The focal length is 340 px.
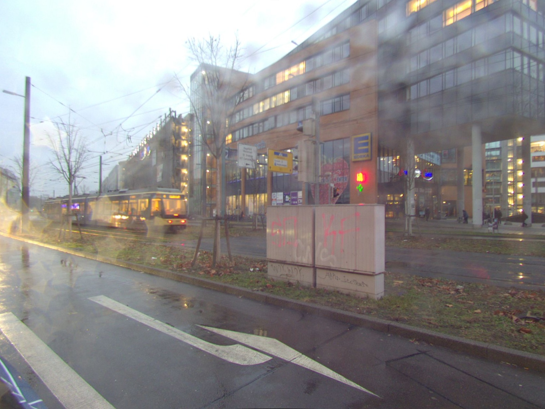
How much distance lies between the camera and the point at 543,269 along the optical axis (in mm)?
9162

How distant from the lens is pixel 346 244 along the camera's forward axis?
5.55m

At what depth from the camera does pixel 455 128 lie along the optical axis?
34.6 m

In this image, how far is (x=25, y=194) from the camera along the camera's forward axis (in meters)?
21.4

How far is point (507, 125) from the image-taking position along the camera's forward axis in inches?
1309

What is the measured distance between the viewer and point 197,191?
66553 mm

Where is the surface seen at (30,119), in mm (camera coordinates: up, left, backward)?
(5224, 15314, -21722)

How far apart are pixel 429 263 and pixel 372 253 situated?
6.26 metres

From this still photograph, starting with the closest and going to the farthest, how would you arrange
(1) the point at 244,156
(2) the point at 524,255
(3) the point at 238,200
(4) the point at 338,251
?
(4) the point at 338,251 → (2) the point at 524,255 → (1) the point at 244,156 → (3) the point at 238,200

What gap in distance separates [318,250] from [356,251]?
73cm

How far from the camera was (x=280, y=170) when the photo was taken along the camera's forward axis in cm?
3385

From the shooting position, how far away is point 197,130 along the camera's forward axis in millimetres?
7725

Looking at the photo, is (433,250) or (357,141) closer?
(433,250)

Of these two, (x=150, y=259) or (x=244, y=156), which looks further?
(x=244, y=156)

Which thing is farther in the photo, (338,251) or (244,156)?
(244,156)

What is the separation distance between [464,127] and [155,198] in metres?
30.3

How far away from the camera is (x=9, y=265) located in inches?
371

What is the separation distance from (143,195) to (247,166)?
918 centimetres

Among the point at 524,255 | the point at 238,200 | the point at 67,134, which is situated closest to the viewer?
the point at 524,255

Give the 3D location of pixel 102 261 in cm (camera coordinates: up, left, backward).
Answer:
(-158, 481, -970)

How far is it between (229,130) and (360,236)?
4498mm

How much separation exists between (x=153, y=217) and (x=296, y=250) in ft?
67.5

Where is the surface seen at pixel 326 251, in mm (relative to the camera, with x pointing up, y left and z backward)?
(-780, -927, -5799)
